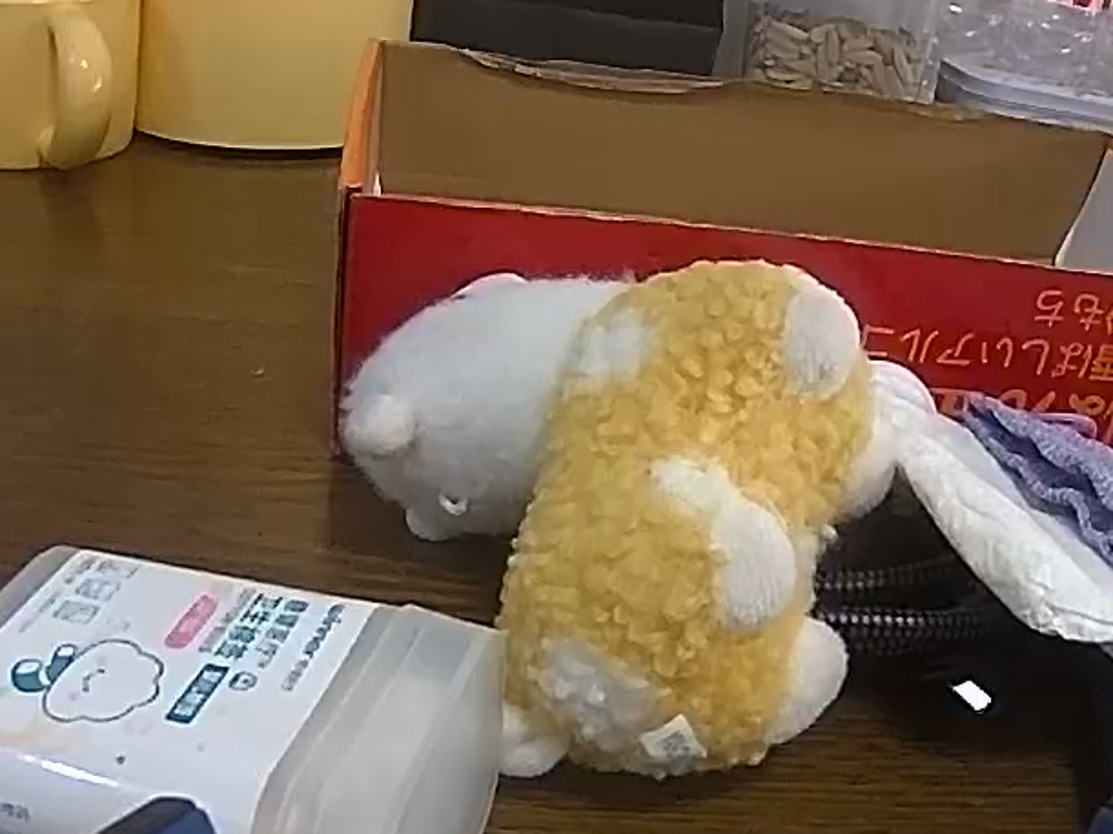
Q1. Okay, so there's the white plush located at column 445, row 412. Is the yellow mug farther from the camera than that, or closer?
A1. Farther.

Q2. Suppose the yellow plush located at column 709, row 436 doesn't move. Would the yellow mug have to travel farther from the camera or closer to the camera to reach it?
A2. Closer.

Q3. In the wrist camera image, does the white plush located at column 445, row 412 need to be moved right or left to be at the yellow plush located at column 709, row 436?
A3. Right.

